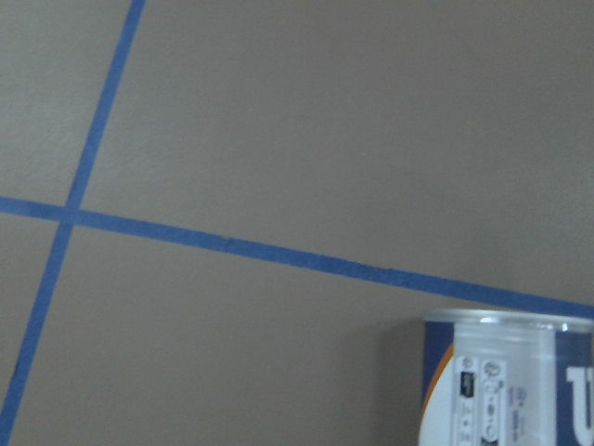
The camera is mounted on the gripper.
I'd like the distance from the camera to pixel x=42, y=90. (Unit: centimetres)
It's roughly 29.6cm from the lens.
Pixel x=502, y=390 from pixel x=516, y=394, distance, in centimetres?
0.6cm
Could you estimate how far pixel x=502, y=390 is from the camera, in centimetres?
Approximately 19.1cm.
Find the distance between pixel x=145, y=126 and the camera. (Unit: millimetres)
Estimated at 287mm.
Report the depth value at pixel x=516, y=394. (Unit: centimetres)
18.9cm, roughly.
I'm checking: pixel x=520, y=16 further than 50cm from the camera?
No
